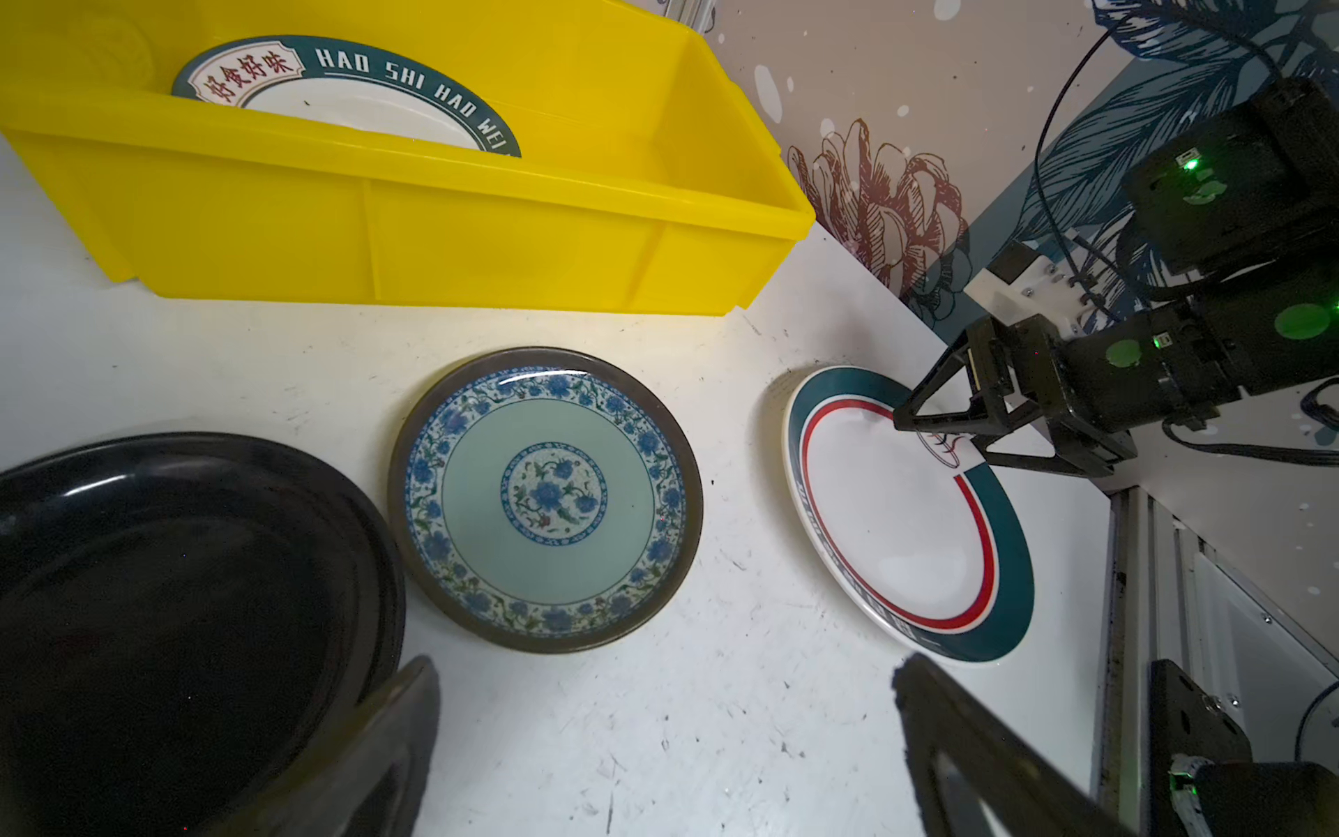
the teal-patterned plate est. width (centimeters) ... 14.9
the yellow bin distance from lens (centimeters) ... 23.5
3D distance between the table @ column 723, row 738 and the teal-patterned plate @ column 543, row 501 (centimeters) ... 13.3
